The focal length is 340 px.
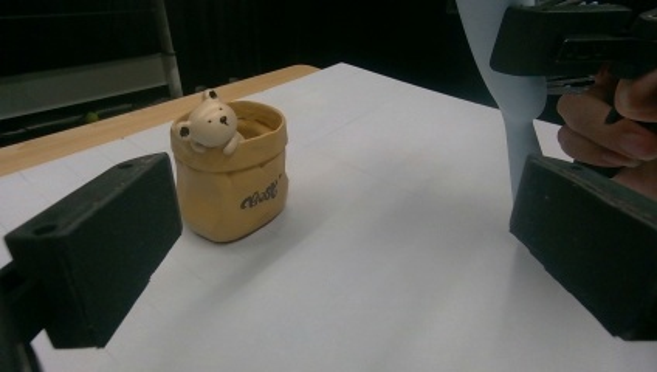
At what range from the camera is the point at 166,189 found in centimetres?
8.2

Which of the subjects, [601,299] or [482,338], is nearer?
[601,299]

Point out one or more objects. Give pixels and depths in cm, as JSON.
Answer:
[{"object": "pot", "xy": [233, 179], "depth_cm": 21.5}, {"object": "brush handle", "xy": [515, 99], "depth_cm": 15.5}]

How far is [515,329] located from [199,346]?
185 millimetres

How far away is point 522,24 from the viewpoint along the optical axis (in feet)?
0.39

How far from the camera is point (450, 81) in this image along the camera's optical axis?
1157mm

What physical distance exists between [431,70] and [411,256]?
1.10 m

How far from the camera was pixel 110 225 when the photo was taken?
63 mm

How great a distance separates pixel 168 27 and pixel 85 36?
0.33 meters

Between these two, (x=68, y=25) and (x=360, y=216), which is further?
(x=68, y=25)

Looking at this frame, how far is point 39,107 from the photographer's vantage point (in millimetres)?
1334

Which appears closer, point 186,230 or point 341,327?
point 341,327

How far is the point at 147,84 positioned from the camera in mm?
1613

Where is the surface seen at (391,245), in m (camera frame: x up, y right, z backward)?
(-0.044, 0.047, -0.254)

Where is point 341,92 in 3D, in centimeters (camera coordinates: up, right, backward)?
(14.3, 1.9, -50.8)

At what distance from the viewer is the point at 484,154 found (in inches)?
15.02

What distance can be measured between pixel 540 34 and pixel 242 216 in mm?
191

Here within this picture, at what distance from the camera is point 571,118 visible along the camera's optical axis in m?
0.19
